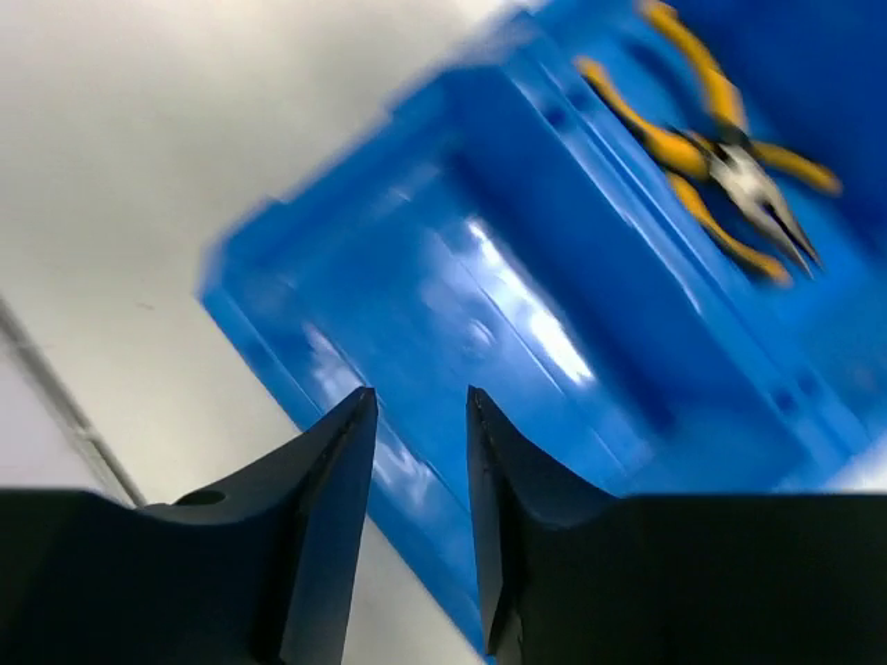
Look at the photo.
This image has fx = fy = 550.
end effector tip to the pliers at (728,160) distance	225 mm
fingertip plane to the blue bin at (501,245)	152 mm
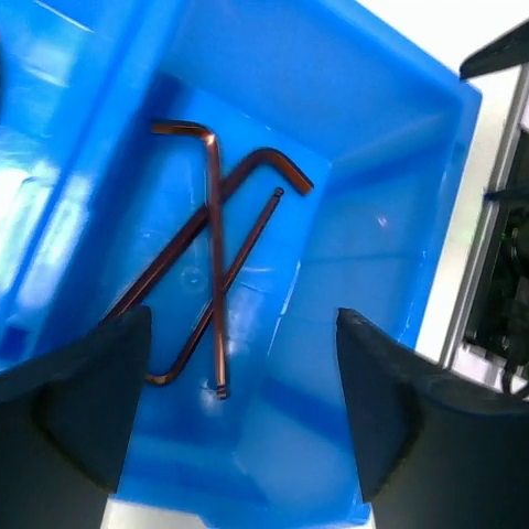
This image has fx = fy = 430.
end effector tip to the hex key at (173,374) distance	117 mm
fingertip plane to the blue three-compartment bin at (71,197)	20 mm
